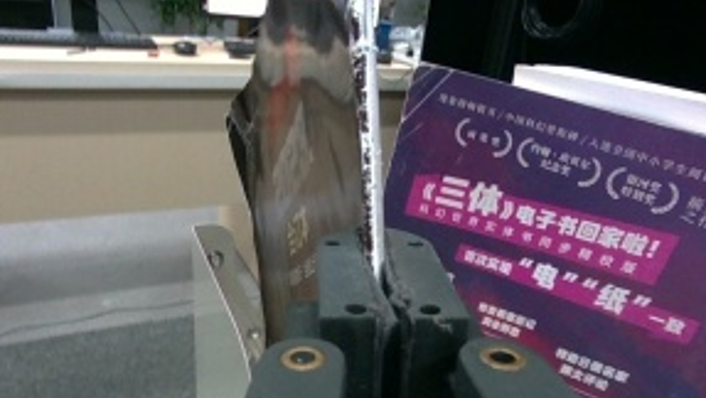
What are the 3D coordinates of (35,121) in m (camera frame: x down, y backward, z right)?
(-0.186, -1.246, -0.761)

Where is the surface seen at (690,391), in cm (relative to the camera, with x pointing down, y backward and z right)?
(7.8, -21.5, 13.5)

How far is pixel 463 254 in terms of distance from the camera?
0.290 meters

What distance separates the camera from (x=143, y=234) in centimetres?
204.4

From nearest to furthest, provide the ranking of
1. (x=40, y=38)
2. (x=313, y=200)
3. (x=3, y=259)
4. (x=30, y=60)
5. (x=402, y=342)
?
(x=402, y=342) → (x=313, y=200) → (x=30, y=60) → (x=40, y=38) → (x=3, y=259)

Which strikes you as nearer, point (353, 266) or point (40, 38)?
point (353, 266)

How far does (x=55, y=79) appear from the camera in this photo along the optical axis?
1.220 m

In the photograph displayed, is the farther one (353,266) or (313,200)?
(313,200)

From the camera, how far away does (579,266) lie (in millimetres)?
252

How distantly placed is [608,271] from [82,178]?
1.376 meters

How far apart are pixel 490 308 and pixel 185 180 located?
4.377ft

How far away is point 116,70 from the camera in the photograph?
1284 mm

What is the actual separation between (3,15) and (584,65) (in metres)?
3.779

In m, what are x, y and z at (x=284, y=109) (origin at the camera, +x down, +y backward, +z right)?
(-0.028, -0.170, -0.022)

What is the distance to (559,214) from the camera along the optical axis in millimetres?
260

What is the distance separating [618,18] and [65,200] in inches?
54.01

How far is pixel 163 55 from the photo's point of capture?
57.18 inches

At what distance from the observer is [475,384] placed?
0.066m

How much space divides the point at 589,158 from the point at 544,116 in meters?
0.029

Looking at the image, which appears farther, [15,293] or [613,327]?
[15,293]

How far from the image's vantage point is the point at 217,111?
4.780 ft

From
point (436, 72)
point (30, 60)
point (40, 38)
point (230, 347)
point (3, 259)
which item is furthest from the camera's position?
point (3, 259)

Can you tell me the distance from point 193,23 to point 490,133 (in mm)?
1818
